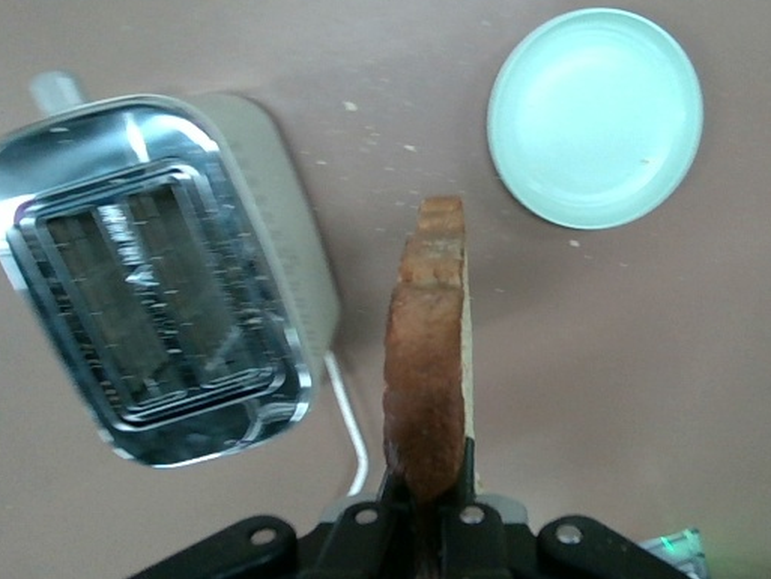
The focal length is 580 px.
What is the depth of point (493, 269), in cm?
58.5
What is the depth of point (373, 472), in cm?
63.1
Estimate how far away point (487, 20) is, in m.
0.523
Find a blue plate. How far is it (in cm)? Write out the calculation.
Location: (595, 98)
Endpoints: (595, 9), (595, 227)
Size in the image = 227 − 9 = 218 px
True size ≈ 19.9 cm
Depth = focal length × true size ÷ size in the image = 580 × 19.9 ÷ 218 = 52.9 cm
